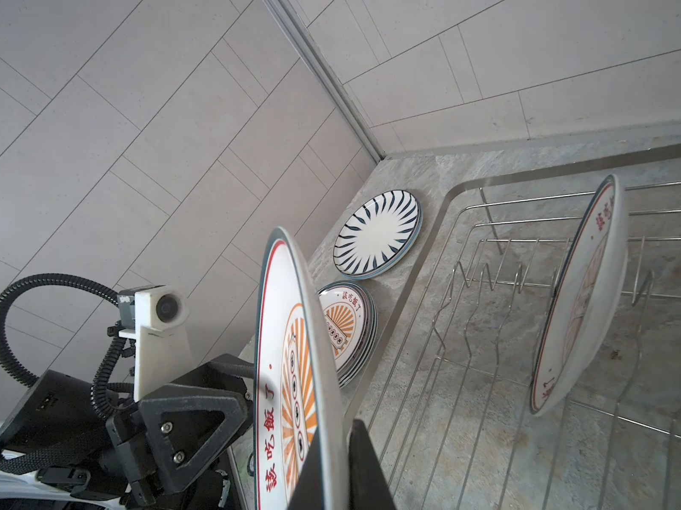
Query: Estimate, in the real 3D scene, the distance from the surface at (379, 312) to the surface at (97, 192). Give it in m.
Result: 0.590
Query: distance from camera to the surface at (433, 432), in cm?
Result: 32.5
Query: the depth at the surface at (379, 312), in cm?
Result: 48.8
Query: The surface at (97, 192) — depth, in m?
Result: 0.562
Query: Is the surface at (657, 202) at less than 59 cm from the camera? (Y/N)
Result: Y
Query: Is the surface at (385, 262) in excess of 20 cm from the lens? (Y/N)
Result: Y
